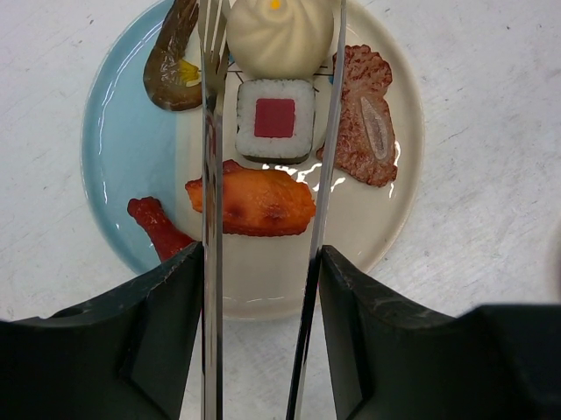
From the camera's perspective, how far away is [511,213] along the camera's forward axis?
198mm

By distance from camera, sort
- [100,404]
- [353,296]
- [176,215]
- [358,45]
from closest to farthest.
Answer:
[100,404] < [353,296] < [358,45] < [176,215]

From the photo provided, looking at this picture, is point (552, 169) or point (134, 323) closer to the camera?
point (134, 323)

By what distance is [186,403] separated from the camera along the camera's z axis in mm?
225

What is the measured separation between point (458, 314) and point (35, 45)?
0.329 meters

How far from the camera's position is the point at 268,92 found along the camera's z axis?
0.598 ft

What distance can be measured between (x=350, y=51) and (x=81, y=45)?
0.180m

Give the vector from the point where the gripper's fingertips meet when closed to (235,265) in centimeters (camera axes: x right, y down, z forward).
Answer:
(-1.8, 1.5, 6.2)

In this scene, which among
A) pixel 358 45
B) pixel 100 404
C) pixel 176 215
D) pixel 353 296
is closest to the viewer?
pixel 100 404

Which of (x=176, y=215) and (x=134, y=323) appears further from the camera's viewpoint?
(x=176, y=215)

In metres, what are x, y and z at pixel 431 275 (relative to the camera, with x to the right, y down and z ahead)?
(0.094, 0.037, 0.204)

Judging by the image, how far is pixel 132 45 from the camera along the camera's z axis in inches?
8.51

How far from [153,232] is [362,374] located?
0.159 m

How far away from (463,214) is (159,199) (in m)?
0.184

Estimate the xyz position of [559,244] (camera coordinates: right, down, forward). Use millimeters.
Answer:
(163, 18, 194)

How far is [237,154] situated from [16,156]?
0.531 feet

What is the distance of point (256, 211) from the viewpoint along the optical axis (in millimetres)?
188

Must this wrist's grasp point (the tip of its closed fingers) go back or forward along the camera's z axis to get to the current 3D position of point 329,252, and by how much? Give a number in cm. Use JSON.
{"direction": "back", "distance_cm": 1.9}

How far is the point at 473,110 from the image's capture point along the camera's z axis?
7.86 inches

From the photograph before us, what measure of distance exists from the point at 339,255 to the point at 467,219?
11.7cm

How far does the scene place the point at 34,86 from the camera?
0.777ft

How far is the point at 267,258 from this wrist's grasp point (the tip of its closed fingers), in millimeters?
61

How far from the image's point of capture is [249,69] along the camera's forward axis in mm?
187

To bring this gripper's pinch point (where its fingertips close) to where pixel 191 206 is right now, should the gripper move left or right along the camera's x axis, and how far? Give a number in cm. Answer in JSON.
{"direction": "left", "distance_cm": 4.6}

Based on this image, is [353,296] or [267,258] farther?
[267,258]

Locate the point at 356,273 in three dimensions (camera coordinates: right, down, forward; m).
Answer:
(0.025, 0.018, 0.106)

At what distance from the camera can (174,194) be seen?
0.216 metres
